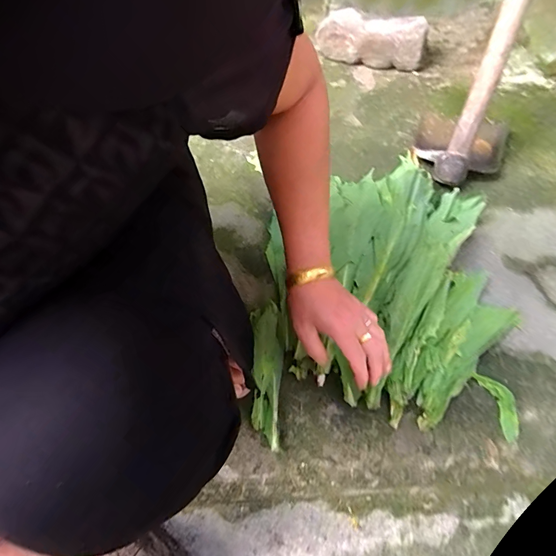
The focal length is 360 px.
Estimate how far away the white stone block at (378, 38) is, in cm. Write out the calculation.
Endpoints: (314, 33), (424, 46)
Physical size ≈ 30.1 cm
Size in pixels = √((424 - 314)² + (46 - 33)²) = 111 px
Distance = focal length · physical size / size in pixels = 360 · 30.1 / 111 = 97.6 cm
